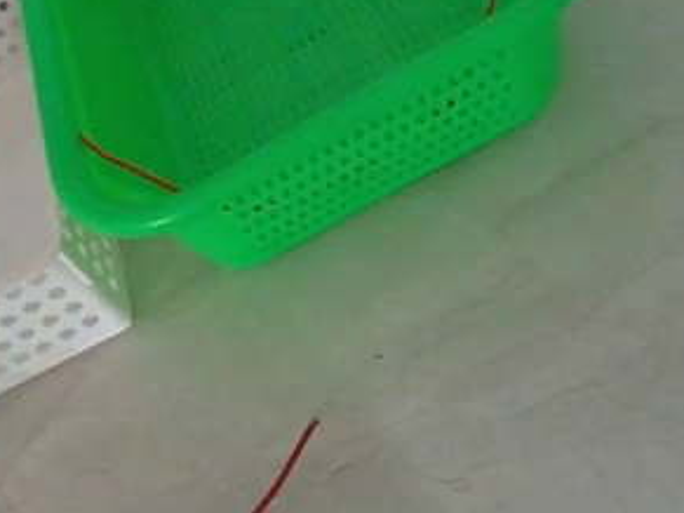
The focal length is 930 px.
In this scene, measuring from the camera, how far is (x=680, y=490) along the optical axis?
34.7 cm

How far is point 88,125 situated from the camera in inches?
18.73

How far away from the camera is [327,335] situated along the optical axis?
0.43m

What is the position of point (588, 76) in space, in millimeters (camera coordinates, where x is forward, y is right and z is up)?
(466, 115, 85)

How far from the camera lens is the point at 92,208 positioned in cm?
39.6

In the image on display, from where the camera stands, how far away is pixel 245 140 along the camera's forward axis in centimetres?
52.0

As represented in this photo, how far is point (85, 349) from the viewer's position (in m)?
0.48

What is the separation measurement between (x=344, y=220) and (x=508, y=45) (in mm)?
133

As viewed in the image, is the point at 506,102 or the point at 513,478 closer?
the point at 513,478

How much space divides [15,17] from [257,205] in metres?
0.31

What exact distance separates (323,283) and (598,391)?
13.7cm

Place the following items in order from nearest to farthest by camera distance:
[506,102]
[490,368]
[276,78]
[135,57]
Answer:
[490,368] → [506,102] → [276,78] → [135,57]

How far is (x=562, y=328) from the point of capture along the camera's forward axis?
0.40m

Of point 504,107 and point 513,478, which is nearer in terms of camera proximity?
point 513,478

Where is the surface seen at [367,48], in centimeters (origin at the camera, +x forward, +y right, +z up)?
(52.5, 1.3, 11.5)

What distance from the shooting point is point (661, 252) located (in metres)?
0.40

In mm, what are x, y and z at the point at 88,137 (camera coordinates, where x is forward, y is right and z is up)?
(466, -131, 62)

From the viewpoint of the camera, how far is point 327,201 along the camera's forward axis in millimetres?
437

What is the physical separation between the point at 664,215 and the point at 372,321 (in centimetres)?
12.9

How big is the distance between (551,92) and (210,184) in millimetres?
172

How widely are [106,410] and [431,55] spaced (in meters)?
0.23

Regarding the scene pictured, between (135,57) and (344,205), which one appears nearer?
(344,205)

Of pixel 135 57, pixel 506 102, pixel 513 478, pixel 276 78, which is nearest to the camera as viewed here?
pixel 513 478
